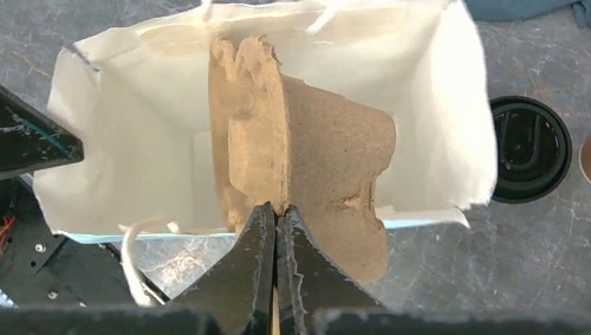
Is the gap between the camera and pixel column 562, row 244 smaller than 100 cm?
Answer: Yes.
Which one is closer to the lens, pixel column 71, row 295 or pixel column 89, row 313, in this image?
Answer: Pixel column 89, row 313.
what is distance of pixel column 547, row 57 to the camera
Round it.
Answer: 52 cm.
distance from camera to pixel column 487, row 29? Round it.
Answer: 53 cm.
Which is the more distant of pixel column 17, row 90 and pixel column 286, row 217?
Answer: Pixel column 17, row 90.
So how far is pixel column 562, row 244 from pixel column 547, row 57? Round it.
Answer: 19 cm.
